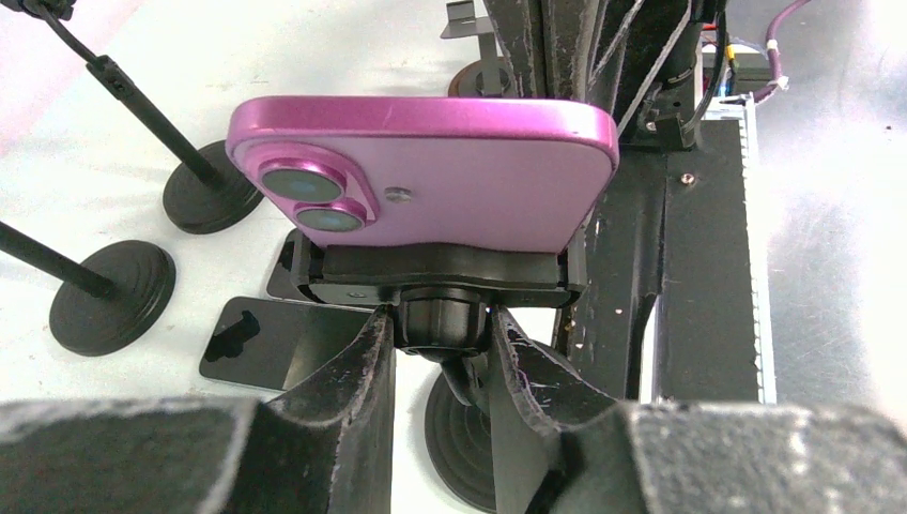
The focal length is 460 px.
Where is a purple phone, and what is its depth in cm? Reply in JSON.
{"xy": [388, 171], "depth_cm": 8.2}
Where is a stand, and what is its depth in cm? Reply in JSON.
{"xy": [111, 299], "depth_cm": 40.6}
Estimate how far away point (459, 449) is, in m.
0.301
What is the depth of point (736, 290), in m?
0.319
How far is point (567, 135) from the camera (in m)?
0.073
